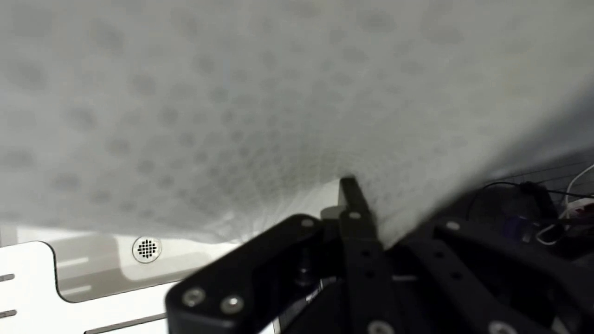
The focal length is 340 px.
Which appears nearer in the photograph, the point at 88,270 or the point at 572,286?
the point at 572,286

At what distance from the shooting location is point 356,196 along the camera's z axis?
0.145m

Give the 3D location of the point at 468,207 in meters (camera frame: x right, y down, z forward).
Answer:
(0.815, 0.191, 1.627)

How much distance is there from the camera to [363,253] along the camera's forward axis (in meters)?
0.097

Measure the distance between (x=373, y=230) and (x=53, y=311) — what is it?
1.115 m

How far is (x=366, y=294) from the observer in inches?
3.10

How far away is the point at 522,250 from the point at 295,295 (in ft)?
0.244

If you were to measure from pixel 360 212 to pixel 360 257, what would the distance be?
0.120 ft

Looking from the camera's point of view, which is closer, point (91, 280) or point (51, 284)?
point (51, 284)

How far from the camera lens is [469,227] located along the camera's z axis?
11.9cm

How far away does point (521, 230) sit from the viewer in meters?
0.658

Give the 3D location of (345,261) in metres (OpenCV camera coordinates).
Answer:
(0.013, 0.026, 0.093)

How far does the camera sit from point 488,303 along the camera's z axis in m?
0.076

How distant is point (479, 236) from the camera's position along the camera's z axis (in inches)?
4.50

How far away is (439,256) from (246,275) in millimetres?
54

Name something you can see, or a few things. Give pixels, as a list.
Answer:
- floor drain (147, 249)

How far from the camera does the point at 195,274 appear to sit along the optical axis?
9.3cm

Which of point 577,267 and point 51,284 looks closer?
point 577,267
